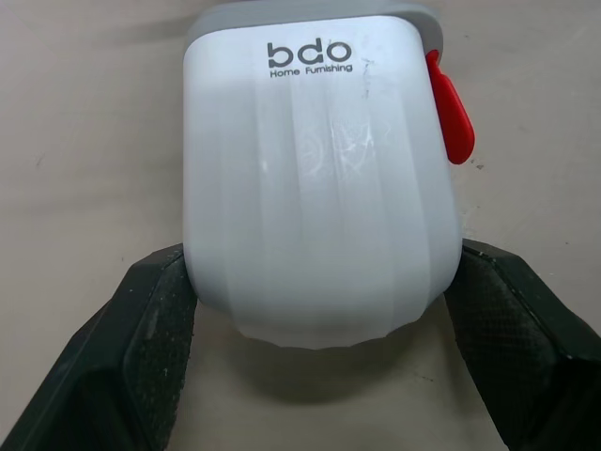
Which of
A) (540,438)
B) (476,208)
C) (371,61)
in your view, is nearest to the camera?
(540,438)

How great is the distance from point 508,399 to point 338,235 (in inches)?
1.72

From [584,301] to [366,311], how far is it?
0.07 meters

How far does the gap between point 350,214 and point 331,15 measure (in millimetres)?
51

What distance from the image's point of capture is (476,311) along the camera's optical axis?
0.08 m

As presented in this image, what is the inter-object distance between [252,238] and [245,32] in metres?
0.05

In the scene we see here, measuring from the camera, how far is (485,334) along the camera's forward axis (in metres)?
0.07

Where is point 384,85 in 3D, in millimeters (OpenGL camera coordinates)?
(18, 31, -82)

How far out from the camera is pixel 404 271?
0.230ft

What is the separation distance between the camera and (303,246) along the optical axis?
0.07 metres

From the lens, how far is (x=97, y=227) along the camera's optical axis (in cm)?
12.2

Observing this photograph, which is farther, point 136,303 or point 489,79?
point 489,79

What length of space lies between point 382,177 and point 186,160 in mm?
43

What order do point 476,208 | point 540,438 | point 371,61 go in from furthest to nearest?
point 476,208
point 371,61
point 540,438

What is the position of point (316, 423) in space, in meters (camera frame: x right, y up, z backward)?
(0.004, -0.048, -0.089)

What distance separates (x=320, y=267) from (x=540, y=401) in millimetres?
43

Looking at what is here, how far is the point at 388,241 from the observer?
71mm

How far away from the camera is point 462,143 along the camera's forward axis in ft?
0.31

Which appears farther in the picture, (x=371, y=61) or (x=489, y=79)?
(x=489, y=79)

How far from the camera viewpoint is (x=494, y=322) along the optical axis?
7.1 centimetres

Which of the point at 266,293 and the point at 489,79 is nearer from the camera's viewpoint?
the point at 266,293

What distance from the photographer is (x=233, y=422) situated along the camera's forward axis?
8.7 cm

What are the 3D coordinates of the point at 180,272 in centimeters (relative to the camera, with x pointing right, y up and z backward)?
(-2.7, -1.1, -8.1)
